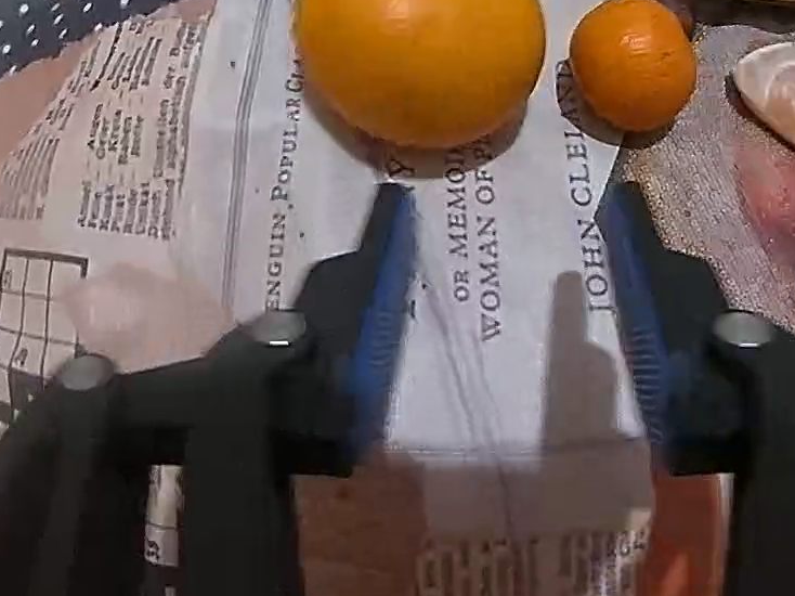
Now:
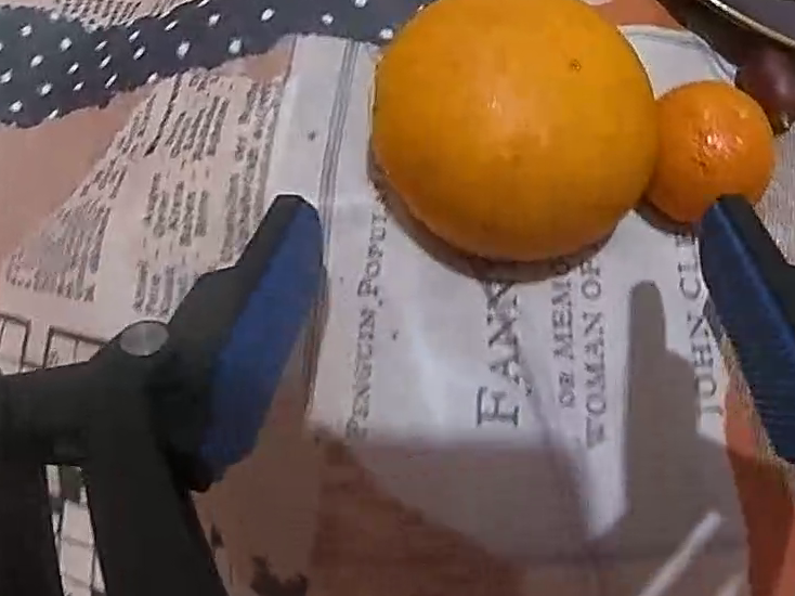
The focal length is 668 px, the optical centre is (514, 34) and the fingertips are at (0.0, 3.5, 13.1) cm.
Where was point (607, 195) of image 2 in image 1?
[500, 96]
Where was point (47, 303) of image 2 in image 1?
[2, 228]
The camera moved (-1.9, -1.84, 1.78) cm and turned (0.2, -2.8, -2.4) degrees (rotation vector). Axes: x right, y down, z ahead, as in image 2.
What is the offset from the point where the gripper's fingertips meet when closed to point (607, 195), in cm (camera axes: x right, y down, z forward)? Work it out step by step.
In image 1: (500, 96)
Lens distortion: small
With the camera's turn undone = (500, 96) rotated by (-0.2, 2.8, 2.4) degrees = (530, 98)
Disparity in y = 98 - 195 = -97 px
Pixels from centre = 98 - 34 = 64 px
Depth = (focal length × move down - pixels from centre × move ahead) / disparity = (668 × (-1.84) - 64 × 1.78) / (-97) = (-1229.12 - 113.92) / (-97) = -1343.04 / (-97) = 13.8 cm
Right of the camera = (x - centre x) × depth / focal length = (607 - 514) × 13.8 / 668 = 1.9 cm
Down from the camera = (y - centre y) × depth / focal length = (195 - 34) × 13.8 / 668 = 3.3 cm
From the fingertips = (right, down, depth) - fingertips = (1.9, 3.3, 13.8) - (0.0, 3.5, 13.1) = (1.9, -0.2, 0.7) cm
Is that point where the fingertips would close? maybe
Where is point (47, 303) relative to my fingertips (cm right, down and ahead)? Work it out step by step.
In image 1: (2, 228)
Lens distortion: too large to triangulate
Depth ≈ 12.3 cm
Right of the camera ≈ -11.4 cm
Down from the camera ≈ 6.5 cm
From the fingertips = (right, down, depth) - fingertips = (-11.4, 6.5, 12.3) - (0.0, 3.5, 13.1) = (-11.4, 3.0, -0.8) cm
Is that point where the fingertips would close? no
